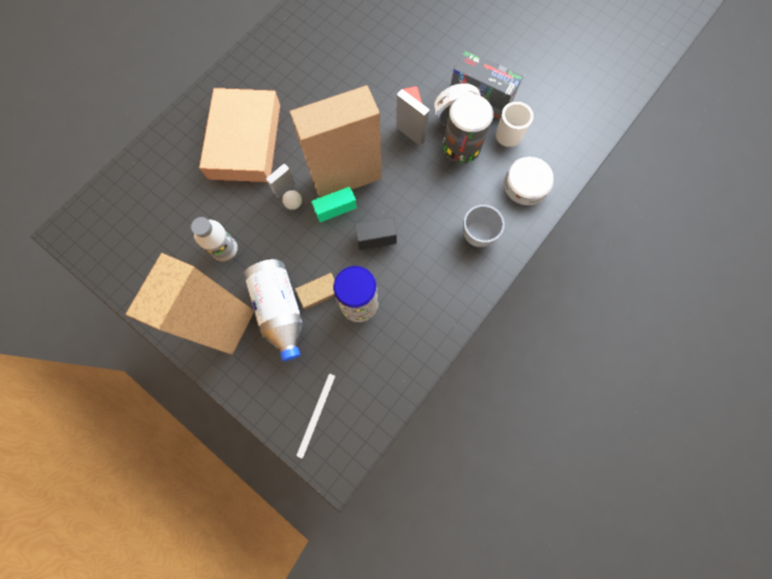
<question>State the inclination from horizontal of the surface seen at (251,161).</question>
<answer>0°</answer>
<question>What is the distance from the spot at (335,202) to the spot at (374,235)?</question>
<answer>10 centimetres</answer>
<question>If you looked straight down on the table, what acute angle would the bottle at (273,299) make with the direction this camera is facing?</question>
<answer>19°</answer>
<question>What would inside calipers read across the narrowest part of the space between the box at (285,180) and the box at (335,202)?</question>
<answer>6 centimetres</answer>
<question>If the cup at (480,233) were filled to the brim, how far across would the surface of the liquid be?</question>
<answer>6 centimetres</answer>
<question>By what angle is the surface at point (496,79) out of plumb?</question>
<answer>90°</answer>
